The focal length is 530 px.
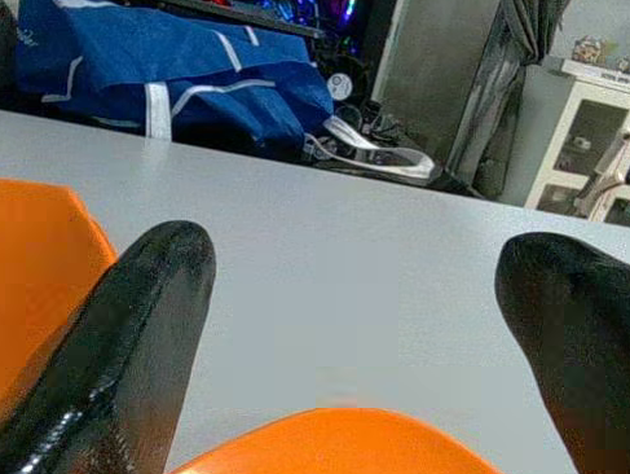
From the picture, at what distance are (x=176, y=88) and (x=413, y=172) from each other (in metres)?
0.319

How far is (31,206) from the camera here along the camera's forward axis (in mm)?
234

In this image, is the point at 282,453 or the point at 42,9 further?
the point at 42,9

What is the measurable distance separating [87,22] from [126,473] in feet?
1.885

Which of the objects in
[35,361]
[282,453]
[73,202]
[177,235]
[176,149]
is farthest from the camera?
[176,149]

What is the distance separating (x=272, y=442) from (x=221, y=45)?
49.4 centimetres

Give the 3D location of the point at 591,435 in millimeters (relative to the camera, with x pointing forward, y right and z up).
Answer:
(76, 40, -28)

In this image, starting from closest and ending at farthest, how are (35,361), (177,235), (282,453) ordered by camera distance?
(35,361) → (177,235) → (282,453)

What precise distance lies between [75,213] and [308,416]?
5.30 inches

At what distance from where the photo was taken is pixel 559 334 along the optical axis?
83mm

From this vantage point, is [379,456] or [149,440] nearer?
[149,440]

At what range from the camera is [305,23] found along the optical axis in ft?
3.593

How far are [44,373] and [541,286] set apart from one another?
75 millimetres

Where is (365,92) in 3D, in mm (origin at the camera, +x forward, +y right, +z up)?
(913, 89, 254)

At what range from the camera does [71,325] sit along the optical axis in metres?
0.066

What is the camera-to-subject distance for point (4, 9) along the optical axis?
0.583m

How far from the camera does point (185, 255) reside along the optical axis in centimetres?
8.5

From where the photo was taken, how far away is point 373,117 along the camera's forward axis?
0.858 meters

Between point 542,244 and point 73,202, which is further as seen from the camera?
point 73,202

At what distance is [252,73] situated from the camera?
609mm

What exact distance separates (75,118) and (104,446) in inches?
23.78

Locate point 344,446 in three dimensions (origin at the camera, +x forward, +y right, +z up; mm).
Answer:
(203, 11, -80)

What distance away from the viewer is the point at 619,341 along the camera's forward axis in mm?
68
